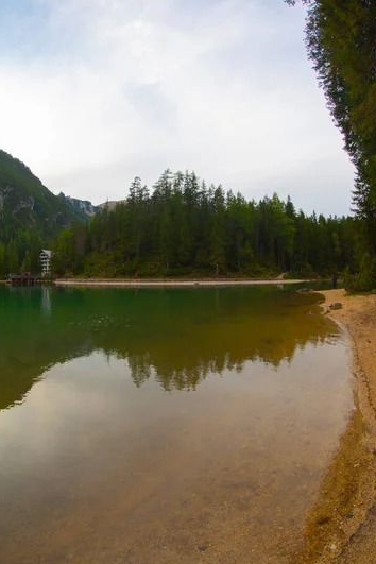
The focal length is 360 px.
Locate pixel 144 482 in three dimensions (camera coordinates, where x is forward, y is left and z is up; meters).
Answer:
(6.80, 0.80, -3.73)

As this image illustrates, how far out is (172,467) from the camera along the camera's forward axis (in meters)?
7.29

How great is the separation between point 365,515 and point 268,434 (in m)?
3.47

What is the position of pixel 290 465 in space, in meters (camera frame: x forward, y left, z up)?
(7.02, -1.98, -3.55)

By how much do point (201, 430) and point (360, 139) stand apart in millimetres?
19280

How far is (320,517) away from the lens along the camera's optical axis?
5.35m

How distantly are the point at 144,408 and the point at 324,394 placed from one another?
17.9ft

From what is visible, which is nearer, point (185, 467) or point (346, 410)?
point (185, 467)

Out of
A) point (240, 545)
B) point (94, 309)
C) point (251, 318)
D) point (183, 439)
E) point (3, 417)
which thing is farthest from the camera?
point (94, 309)

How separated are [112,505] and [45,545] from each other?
46.9 inches

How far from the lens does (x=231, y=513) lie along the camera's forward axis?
571 cm

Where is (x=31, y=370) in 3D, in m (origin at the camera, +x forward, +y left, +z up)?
(15.52, 6.65, -3.74)

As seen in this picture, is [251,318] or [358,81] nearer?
[358,81]

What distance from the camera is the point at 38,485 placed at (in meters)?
6.86

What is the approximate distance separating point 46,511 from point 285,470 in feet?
14.0

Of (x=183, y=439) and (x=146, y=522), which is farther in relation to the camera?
(x=183, y=439)

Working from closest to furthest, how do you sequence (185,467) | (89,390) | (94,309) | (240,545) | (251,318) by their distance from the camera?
(240,545)
(185,467)
(89,390)
(251,318)
(94,309)

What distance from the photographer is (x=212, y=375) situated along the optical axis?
13.7 metres

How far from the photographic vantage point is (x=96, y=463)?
762cm

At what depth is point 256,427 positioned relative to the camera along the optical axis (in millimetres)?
8985

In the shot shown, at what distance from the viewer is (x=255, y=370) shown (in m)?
14.2

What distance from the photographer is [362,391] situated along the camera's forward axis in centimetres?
1095

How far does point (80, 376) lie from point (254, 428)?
26.1 ft
